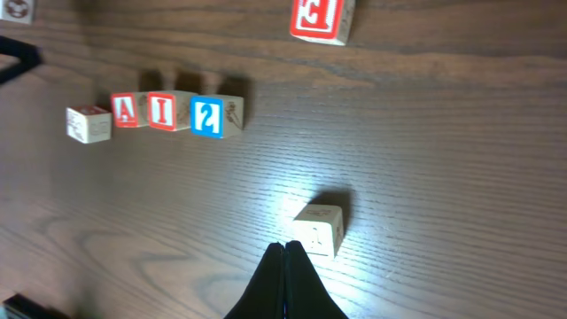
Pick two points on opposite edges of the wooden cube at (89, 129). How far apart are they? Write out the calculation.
Actual span: about 3.8 cm
Edges: (89, 106), (89, 143)
Span in the image = 143 - 106 = 37 px
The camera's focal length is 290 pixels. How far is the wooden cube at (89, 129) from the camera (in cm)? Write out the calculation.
Depth = focal length * actual span / span in the image = 290 * 3.8 / 37 = 29.8 cm
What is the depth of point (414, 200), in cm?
20.1
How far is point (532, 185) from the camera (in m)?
0.171
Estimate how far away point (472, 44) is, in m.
0.166
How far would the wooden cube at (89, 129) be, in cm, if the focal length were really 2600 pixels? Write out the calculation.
Depth = focal length * actual span / span in the image = 2600 * 3.8 / 37 = 267.0 cm
